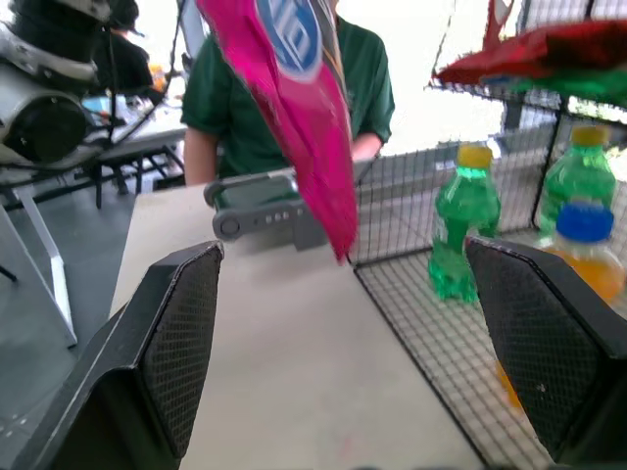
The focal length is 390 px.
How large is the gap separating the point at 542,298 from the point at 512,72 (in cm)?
24.0

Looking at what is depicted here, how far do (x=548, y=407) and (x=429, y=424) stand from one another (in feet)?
0.79

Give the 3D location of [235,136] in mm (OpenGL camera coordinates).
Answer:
(-182, 239, -963)

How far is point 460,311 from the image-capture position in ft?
1.27

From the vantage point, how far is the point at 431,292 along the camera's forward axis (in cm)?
41.6

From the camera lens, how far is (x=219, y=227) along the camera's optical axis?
445 millimetres

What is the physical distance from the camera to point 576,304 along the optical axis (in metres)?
0.06

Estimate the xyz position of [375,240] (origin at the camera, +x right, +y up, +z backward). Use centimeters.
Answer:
(8.8, -1.0, -50.9)

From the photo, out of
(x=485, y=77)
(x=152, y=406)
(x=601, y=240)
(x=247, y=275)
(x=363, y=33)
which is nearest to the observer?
(x=152, y=406)

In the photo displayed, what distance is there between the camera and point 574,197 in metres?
0.37

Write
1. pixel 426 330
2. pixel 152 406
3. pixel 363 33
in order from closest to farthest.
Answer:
pixel 152 406, pixel 426 330, pixel 363 33

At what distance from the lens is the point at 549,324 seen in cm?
6.8

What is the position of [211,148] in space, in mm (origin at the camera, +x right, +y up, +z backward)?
(-249, 215, -987)

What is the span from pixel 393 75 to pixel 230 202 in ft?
2.40

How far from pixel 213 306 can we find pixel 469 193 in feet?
1.02

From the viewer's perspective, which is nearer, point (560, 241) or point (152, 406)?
point (152, 406)

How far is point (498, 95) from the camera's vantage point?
12.25 inches

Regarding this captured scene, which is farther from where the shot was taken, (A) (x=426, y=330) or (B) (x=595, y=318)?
(A) (x=426, y=330)

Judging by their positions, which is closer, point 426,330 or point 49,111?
point 49,111

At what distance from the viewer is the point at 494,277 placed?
0.09 m

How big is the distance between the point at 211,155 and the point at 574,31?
0.87 meters

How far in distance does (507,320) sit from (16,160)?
1.179ft

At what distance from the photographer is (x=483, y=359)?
331 mm
